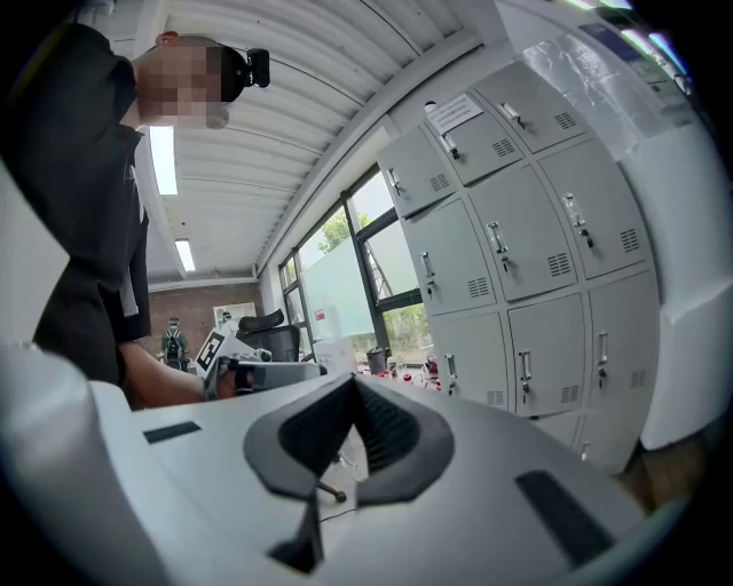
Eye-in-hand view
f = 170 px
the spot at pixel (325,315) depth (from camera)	1.65 m
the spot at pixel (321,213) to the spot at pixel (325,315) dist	1.64 m
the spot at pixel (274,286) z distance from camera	3.75 m
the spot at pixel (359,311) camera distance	2.15 m
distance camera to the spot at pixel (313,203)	2.14 m
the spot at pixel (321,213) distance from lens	2.45 m
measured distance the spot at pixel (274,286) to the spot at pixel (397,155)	3.77 m
